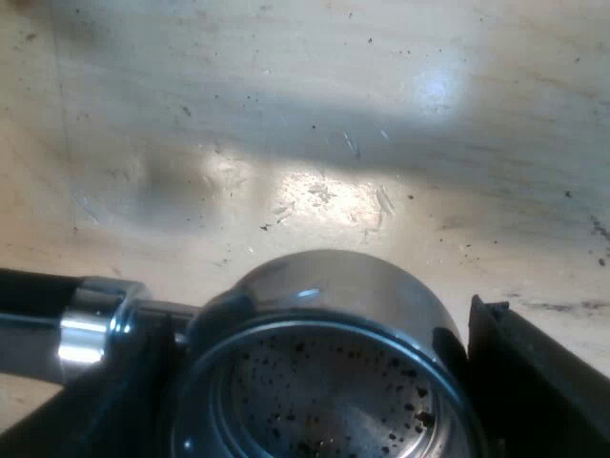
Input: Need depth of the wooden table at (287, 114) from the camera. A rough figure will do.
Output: Maybe 22 cm.
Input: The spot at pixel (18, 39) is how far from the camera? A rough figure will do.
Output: Approximately 25 cm.
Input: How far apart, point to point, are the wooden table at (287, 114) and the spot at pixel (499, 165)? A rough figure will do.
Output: Somewhere around 8 cm.
